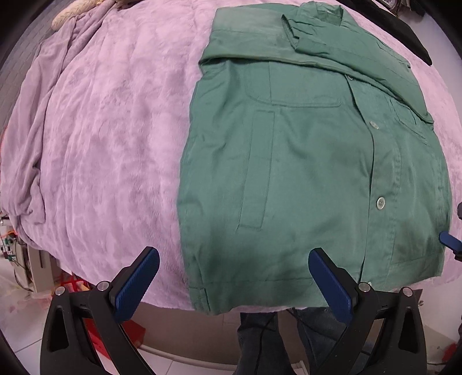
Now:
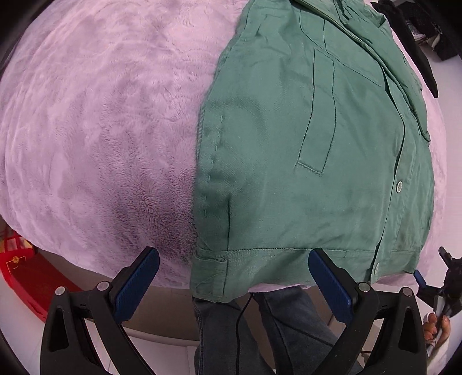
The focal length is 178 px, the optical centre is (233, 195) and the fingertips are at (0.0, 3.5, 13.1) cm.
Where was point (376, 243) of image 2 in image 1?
[358, 265]
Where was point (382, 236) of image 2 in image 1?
[365, 258]
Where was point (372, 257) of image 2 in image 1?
[357, 279]
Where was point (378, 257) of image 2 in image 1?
[365, 277]
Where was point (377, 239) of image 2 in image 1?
[358, 262]
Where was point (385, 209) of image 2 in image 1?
[363, 233]
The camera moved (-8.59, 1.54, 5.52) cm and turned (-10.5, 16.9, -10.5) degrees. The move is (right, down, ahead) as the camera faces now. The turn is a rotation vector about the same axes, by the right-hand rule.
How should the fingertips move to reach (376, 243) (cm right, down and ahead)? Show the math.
Same point in image 1: (358, 265)
Lens distortion: too large to triangulate
Estimated depth ≈ 13.9 cm
Right of the camera ≈ 15.3 cm
Down from the camera ≈ 5.1 cm
From the fingertips = (right, down, depth) - fingertips = (15.3, 5.1, 13.9) - (0.0, 3.5, 13.1) = (15.3, 1.6, 0.8) cm
Would closing now pinch that exact spot? no
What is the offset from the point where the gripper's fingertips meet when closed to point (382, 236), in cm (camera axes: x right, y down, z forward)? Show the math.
Same point in image 1: (365, 258)
Lens distortion: too large to triangulate
Estimated depth ≈ 14.3 cm
Right of the camera ≈ 16.9 cm
Down from the camera ≈ 4.7 cm
From the fingertips = (right, down, depth) - fingertips = (16.9, 4.7, 14.3) - (0.0, 3.5, 13.1) = (16.9, 1.2, 1.2) cm
Would closing now pinch that exact spot? no
